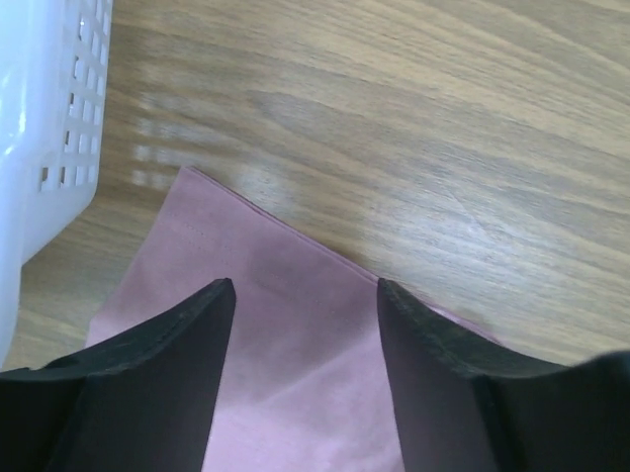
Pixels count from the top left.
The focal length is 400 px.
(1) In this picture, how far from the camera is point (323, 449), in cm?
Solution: 18.1 centimetres.
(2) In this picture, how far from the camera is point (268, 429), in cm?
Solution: 17.9 centimetres.
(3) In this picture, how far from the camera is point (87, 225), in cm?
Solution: 16.5 centimetres.
